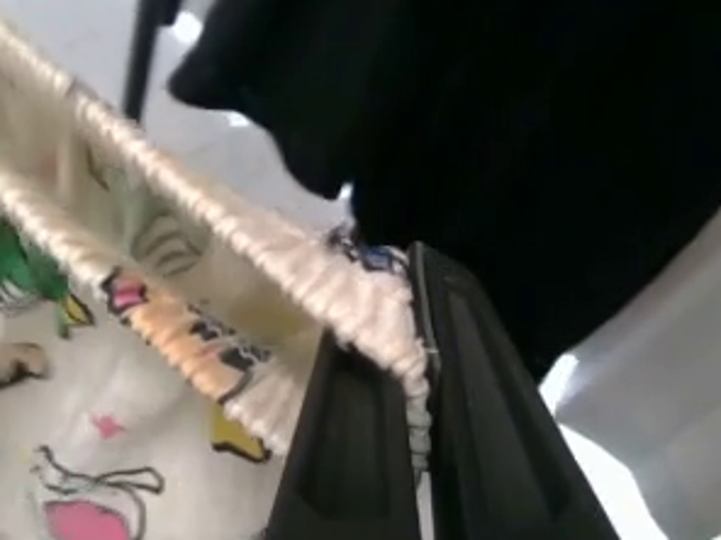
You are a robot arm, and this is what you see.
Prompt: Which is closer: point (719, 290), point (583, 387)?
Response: point (719, 290)

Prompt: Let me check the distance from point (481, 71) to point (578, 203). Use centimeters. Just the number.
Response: 10.9

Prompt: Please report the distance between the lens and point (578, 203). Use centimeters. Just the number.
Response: 49.2

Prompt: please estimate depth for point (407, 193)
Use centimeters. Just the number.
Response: 50.7

